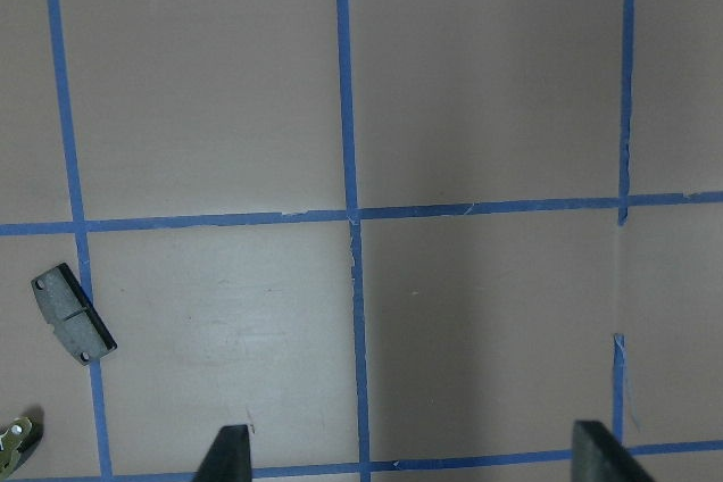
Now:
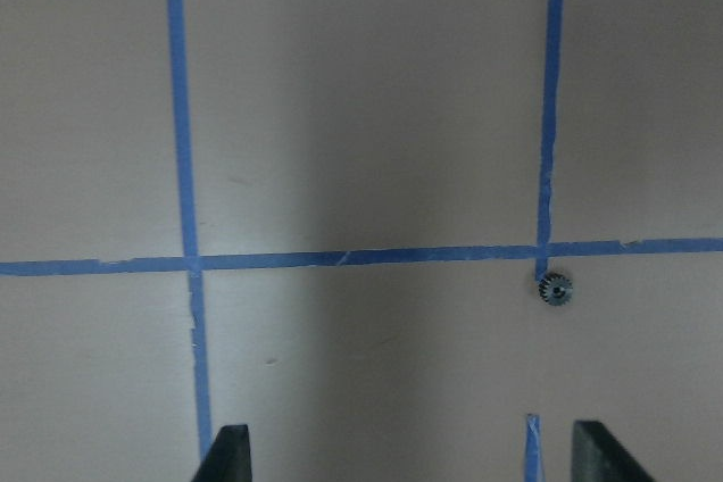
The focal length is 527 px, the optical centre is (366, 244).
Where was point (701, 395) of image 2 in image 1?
out of view
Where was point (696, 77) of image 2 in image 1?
out of view
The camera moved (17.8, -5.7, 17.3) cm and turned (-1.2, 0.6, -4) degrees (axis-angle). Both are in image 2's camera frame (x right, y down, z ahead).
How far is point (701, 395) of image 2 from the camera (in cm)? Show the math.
Match in image 1: out of view, so can't triangulate
Depth ≈ 37.9 cm
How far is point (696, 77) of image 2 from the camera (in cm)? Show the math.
Match in image 1: out of view, so can't triangulate
Depth ≈ 34.6 cm
